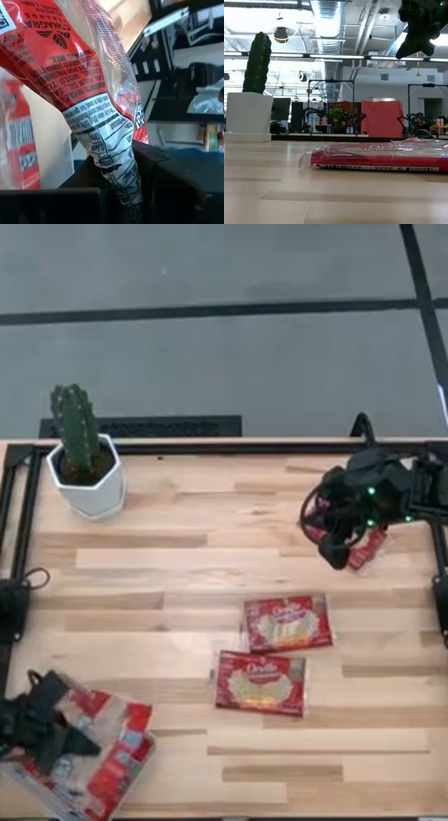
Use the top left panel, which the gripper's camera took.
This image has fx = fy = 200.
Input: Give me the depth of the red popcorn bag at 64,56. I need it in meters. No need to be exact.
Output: Approx. 0.07 meters
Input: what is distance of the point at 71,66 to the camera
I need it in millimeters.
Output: Approx. 69 millimeters
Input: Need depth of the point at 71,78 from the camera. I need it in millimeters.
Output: Approx. 67 millimeters
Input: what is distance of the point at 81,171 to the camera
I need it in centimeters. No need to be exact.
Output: Approx. 7 centimeters
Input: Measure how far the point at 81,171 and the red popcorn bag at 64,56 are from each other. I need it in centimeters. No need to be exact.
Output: Approx. 4 centimeters
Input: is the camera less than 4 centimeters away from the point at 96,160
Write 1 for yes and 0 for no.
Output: 0
